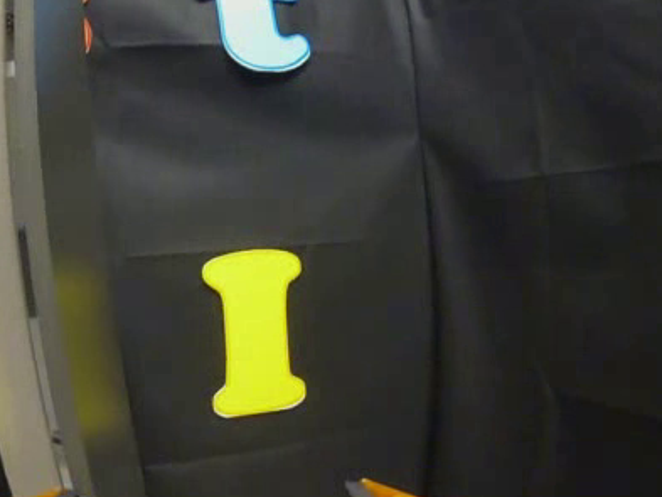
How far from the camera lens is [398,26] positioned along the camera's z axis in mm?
1046

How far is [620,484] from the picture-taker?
645mm

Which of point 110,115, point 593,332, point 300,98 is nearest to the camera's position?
point 593,332

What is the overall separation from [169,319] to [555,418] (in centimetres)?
66.5

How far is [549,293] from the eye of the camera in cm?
80.0

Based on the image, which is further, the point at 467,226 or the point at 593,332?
the point at 467,226

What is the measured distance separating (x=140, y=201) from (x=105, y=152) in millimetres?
112

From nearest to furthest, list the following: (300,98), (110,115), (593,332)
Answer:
(593,332)
(110,115)
(300,98)

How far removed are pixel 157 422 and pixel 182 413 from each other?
0.155ft

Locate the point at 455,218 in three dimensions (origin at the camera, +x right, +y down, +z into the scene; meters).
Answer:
(0.237, -0.063, 1.002)

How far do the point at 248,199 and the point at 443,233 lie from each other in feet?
1.250

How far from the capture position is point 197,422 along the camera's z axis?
874 millimetres

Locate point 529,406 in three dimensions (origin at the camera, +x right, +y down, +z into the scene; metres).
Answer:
(0.347, 0.292, 0.836)

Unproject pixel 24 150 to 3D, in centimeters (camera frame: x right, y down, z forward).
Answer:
(-19.9, -7.5, 30.9)

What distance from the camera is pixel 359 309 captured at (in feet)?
3.237

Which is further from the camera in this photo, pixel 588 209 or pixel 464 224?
pixel 464 224

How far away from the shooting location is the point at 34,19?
12.47 inches

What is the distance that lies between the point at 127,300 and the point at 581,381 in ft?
2.418

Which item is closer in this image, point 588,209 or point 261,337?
point 588,209

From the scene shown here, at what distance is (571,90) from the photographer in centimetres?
71.6

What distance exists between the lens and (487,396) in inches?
36.54

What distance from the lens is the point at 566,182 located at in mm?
754

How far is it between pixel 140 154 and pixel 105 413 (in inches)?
21.77
